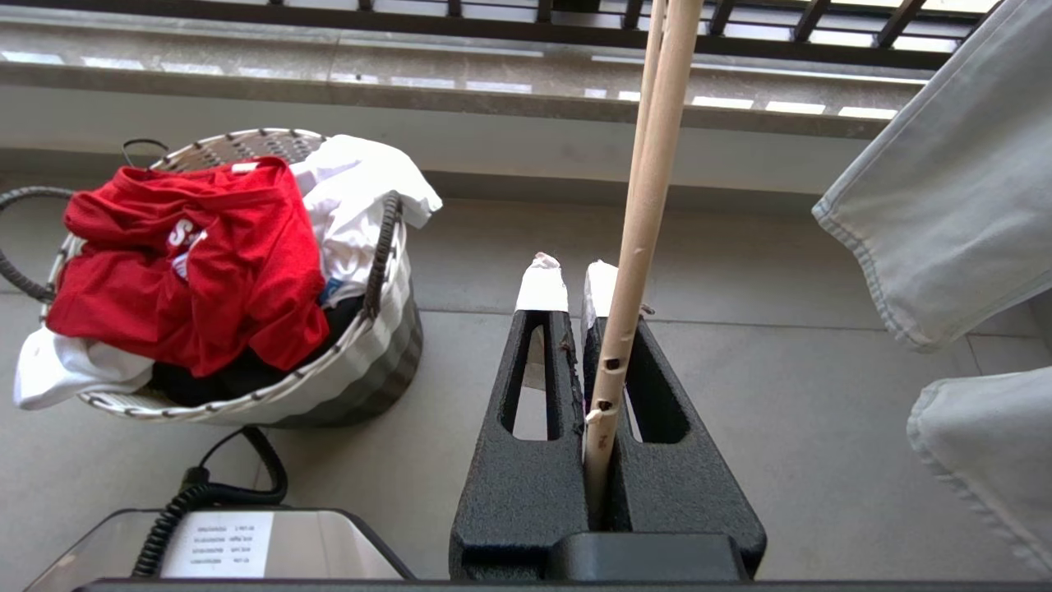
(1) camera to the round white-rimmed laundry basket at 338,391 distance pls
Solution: 623 millimeters.
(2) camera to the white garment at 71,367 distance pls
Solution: 522 millimeters.
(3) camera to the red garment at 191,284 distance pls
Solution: 485 millimeters.
